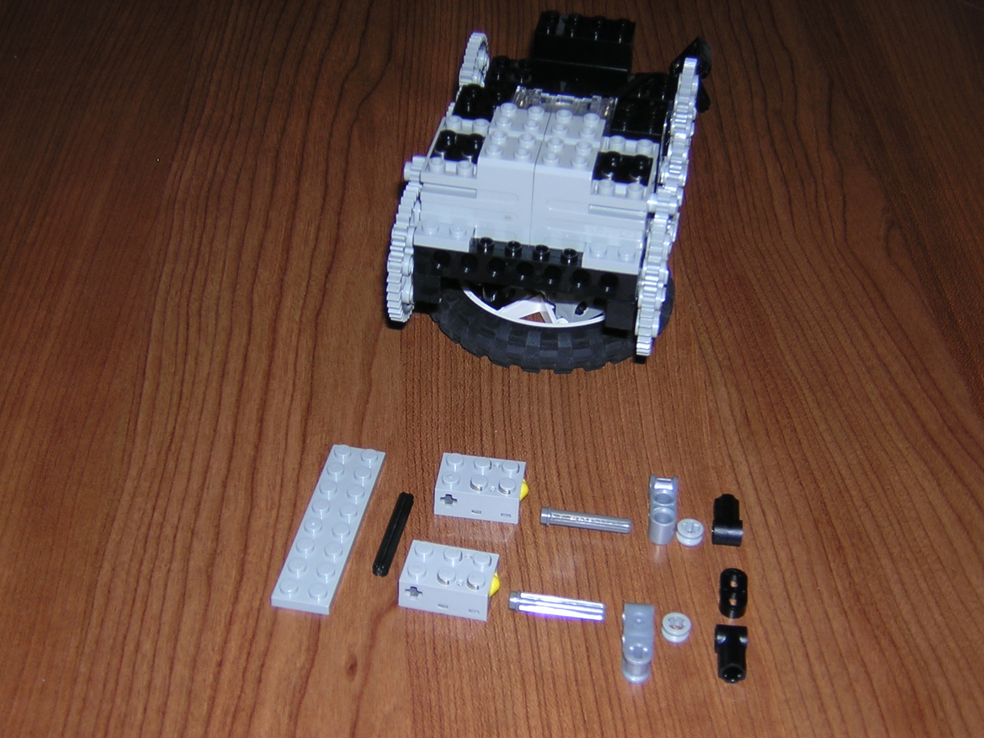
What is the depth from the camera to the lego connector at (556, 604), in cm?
43.8
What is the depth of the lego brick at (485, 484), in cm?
47.3
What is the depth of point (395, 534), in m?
0.46
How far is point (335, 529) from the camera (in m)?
0.46
